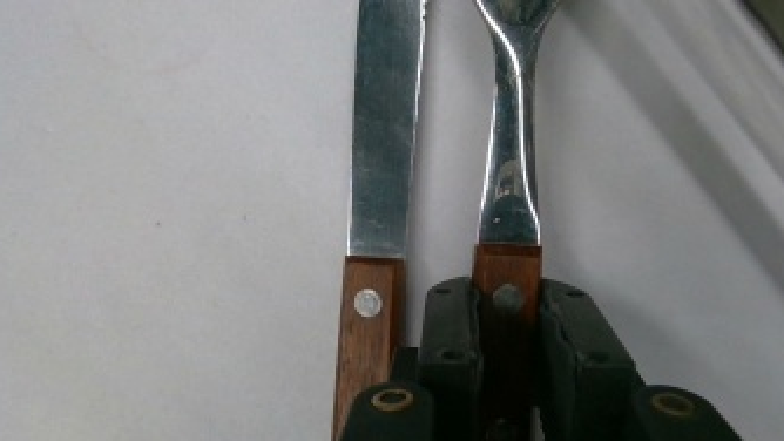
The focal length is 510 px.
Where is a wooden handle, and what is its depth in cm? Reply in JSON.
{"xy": [372, 315], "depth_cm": 9.0}
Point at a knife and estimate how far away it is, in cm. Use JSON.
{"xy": [379, 146], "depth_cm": 11.2}
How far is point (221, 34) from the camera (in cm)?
11.4
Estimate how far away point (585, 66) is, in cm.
11.3
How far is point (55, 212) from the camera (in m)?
0.117
